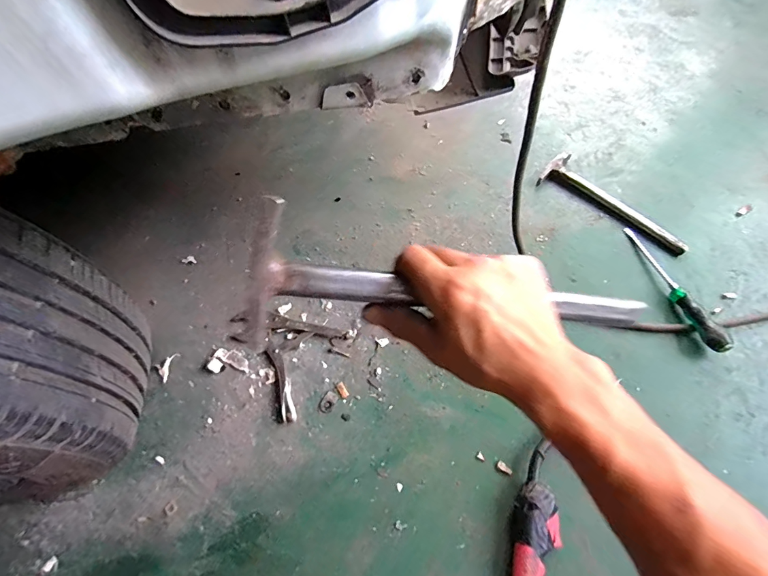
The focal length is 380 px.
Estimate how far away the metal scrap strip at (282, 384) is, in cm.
61.6
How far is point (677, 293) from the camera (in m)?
0.643
